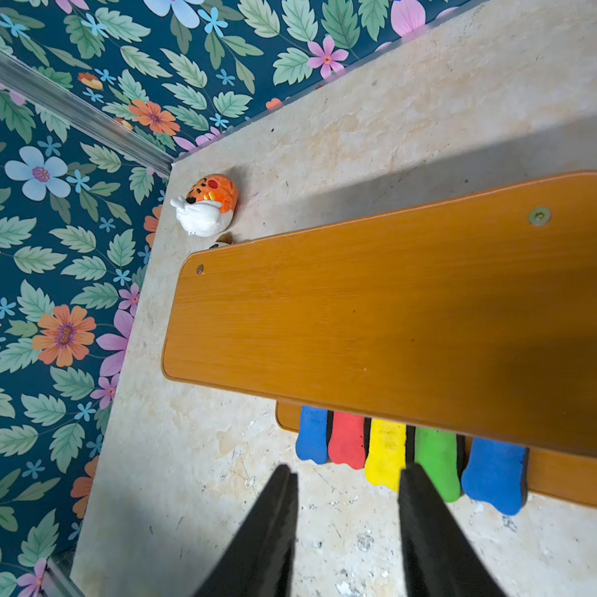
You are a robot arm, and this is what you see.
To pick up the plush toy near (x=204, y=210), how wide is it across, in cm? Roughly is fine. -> 10
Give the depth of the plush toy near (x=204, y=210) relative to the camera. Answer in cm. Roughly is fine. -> 48
